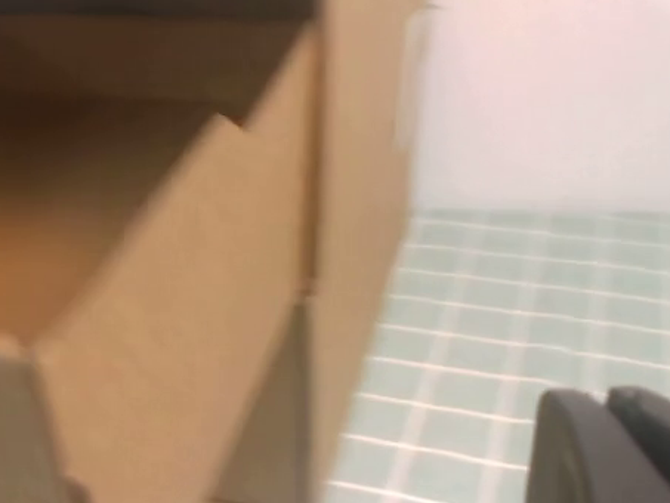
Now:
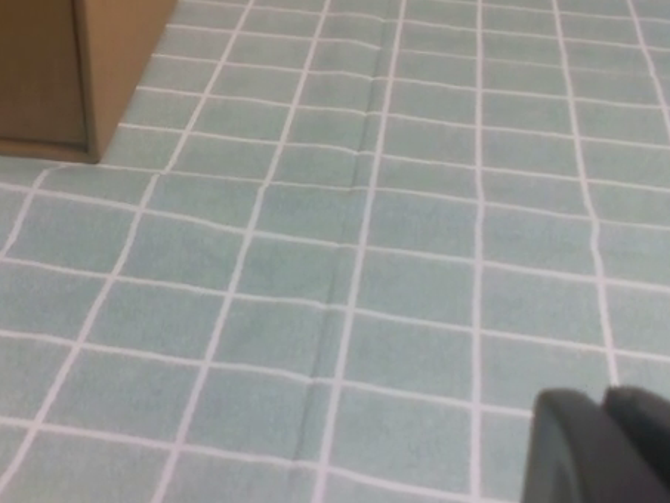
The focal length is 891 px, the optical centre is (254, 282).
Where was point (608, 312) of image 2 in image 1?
out of view
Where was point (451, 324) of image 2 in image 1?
out of view
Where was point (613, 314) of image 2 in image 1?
out of view
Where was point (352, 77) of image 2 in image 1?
hidden
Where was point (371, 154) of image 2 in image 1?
out of view
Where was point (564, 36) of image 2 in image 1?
out of view
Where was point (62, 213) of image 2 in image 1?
out of view
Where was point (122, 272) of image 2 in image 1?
out of view
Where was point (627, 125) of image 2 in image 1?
out of view
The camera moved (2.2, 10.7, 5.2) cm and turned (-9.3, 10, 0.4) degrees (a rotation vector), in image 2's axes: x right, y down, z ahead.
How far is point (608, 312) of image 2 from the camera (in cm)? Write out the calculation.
Same point in image 1: out of view, so can't triangulate
Depth ~ 33.9 cm
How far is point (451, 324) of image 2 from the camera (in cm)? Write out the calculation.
Same point in image 1: out of view, so can't triangulate
Depth ~ 33.2 cm
